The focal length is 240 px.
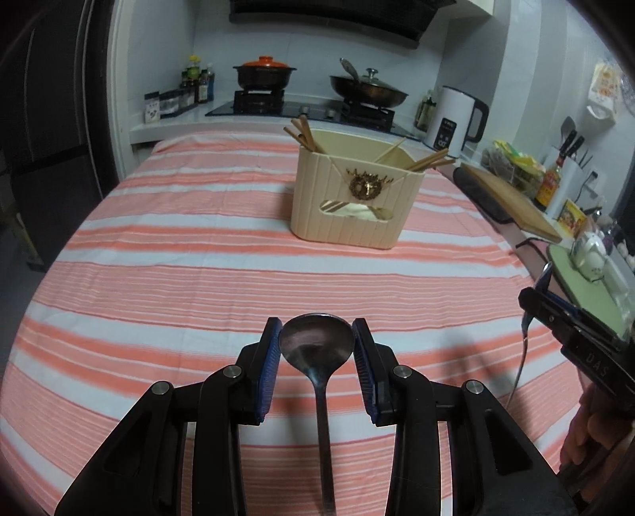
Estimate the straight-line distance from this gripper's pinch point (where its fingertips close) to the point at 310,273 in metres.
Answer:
0.164

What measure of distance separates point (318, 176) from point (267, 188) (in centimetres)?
18.0

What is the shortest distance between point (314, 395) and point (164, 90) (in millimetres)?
1103

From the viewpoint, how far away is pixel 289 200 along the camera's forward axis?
405 mm

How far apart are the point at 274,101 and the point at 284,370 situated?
925 millimetres

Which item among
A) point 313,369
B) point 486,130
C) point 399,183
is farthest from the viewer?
point 486,130

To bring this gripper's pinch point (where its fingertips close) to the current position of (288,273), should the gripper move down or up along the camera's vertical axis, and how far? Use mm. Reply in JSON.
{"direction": "up", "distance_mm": 22}

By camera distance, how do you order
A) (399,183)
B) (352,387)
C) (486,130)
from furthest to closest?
1. (486,130)
2. (399,183)
3. (352,387)

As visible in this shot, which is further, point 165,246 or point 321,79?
point 321,79

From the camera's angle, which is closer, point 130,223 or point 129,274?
point 129,274

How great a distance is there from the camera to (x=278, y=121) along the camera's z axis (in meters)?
0.628

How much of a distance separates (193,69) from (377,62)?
877mm

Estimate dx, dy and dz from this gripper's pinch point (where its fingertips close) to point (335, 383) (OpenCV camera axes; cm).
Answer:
(1.8, 7.3, 7.0)

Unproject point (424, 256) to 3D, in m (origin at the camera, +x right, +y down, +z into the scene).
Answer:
(0.167, -0.010, 0.350)

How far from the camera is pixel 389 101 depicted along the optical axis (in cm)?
75.0

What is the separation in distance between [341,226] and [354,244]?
3.5cm

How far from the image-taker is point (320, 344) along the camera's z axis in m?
0.105

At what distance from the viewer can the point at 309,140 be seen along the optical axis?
0.239 metres

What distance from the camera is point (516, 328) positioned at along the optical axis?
0.267 m

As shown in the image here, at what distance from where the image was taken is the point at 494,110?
0.622m

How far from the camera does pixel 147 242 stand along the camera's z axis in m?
0.285

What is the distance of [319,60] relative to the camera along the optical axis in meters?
0.893

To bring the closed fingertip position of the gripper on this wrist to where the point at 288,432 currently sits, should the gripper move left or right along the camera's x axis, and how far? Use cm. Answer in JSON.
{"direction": "left", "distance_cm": 2.1}

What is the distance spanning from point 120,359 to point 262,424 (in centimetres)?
15.2

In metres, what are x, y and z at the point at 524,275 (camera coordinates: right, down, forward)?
(0.413, 0.025, 0.351)

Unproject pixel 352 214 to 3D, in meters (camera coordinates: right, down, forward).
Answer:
(0.048, -0.063, 0.311)

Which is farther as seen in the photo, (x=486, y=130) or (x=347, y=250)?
(x=486, y=130)
